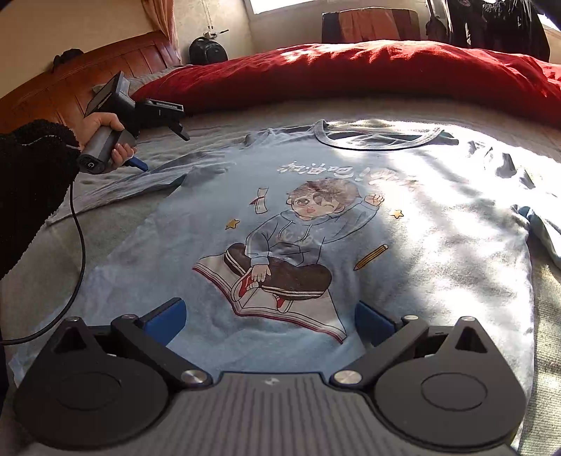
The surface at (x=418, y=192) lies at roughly 20.1 centimetres from the camera.
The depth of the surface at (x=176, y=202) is 29.2 centimetres.
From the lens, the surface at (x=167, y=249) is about 22.9 centimetres away.
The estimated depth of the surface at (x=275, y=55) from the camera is 72.1 centimetres.
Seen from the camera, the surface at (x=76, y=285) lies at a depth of 22.8 centimetres.
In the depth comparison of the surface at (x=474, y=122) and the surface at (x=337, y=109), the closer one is the surface at (x=474, y=122).
